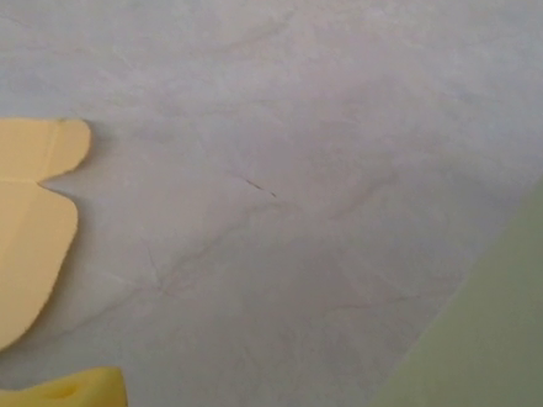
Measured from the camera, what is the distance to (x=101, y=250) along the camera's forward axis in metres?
0.23

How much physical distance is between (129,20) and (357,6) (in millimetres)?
151

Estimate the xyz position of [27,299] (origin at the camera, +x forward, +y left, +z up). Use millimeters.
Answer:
(210, 108, -42)

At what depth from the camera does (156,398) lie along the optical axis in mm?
188

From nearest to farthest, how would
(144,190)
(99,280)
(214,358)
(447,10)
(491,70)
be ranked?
(214,358), (99,280), (144,190), (491,70), (447,10)

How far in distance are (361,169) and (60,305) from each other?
0.509 feet

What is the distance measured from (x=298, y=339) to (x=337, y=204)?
0.228 ft

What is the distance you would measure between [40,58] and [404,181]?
23.8cm

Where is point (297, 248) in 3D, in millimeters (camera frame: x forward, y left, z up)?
(222, -12, -21)

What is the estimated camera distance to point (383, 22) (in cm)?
30.7

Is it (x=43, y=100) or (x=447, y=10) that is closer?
(x=43, y=100)

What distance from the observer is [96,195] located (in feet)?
0.80

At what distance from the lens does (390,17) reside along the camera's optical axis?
1.017ft

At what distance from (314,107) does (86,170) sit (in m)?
0.13

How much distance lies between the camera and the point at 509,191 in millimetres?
233

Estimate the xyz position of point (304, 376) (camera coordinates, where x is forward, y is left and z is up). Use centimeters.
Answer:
(19.0, -1.3, -6.8)

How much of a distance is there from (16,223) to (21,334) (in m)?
0.06

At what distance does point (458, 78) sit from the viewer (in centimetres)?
27.7

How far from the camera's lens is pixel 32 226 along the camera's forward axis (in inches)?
9.11

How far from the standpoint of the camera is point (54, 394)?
78 millimetres

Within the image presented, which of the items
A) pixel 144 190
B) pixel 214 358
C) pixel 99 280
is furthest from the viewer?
pixel 144 190

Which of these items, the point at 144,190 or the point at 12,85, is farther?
the point at 12,85

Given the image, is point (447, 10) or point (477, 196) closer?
point (477, 196)
